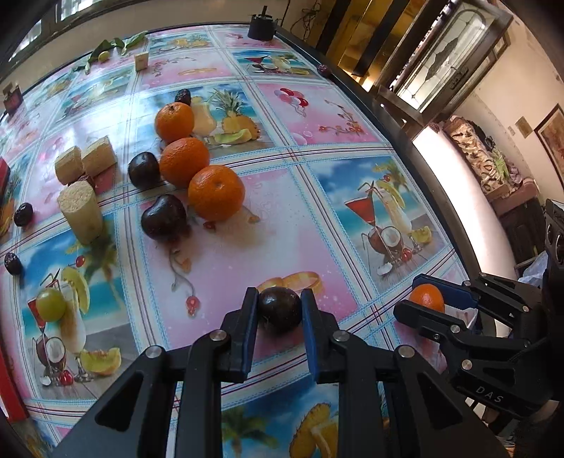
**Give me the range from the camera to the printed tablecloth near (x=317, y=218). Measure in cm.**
16.2 centimetres.

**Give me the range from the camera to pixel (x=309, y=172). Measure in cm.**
17.9 centimetres.

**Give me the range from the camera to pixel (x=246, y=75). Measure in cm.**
22.6 centimetres.

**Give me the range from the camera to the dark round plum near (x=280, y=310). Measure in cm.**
10.6 centimetres.

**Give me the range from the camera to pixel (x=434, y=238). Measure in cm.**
18.8 centimetres.

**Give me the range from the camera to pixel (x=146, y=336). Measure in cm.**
10.2 centimetres.

